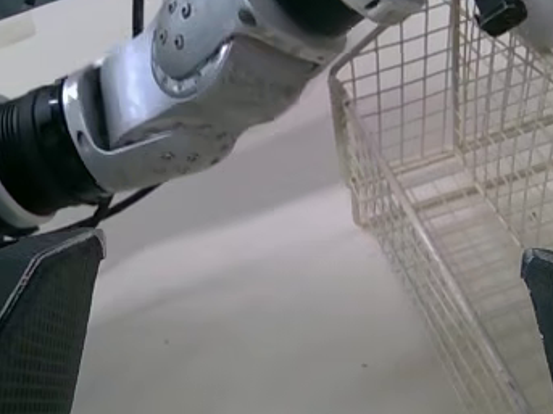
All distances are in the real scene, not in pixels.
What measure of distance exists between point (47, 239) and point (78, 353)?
17 mm

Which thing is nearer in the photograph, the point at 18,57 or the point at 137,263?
the point at 137,263

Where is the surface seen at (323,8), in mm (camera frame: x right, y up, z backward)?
(15, 66, -211)

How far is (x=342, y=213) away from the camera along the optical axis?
0.376m

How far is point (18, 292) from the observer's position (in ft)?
0.234

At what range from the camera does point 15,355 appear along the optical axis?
0.068 meters

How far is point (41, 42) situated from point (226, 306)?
397 mm

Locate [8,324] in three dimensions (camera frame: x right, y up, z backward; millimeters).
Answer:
(-29, -13, -67)

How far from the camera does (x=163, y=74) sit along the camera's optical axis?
24.1 cm

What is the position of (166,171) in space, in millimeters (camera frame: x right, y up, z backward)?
(-47, 15, -268)

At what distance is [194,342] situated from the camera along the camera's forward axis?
0.335 metres

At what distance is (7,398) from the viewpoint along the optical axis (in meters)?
0.065

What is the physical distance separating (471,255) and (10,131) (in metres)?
0.233

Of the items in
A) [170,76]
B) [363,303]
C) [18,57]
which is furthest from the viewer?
[18,57]

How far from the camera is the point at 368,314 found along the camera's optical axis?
1.062ft

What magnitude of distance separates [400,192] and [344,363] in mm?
104

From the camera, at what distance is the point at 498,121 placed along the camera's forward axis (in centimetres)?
39.2

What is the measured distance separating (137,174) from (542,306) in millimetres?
199

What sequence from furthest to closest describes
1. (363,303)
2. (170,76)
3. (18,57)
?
(18,57), (363,303), (170,76)

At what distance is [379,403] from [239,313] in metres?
0.093

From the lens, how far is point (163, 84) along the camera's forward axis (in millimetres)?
241

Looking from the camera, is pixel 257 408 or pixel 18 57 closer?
pixel 257 408

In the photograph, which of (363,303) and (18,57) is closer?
(363,303)
